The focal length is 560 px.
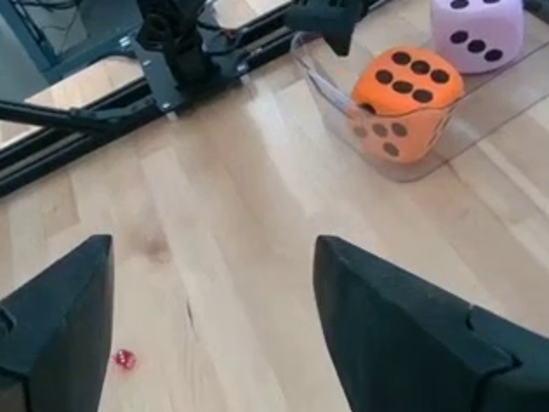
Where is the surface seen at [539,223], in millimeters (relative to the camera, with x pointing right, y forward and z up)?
(220, 530, -13)

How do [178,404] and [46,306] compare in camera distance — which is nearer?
[46,306]

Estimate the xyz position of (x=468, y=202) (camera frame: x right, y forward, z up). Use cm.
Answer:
(17.2, 55.6, 0.5)

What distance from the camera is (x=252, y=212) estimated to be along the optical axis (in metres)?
0.603

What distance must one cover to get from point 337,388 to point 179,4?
422mm

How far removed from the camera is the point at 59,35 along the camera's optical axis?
2.195m

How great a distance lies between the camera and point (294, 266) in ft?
1.822

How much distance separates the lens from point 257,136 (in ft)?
2.181

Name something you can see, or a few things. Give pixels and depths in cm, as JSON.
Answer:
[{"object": "orange die", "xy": [409, 98], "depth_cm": 53.2}, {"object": "pale pink die", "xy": [476, 18], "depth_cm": 59.6}]

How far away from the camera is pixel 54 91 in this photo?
815 mm

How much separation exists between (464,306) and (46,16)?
2.620m

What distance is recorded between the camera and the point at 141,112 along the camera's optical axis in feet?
2.341

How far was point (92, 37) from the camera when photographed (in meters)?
2.119

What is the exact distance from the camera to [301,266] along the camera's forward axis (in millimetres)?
554

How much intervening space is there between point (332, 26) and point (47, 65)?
1690 millimetres

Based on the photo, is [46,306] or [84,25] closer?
[46,306]

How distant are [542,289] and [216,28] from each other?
1.569 feet

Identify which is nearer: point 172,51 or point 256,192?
point 256,192
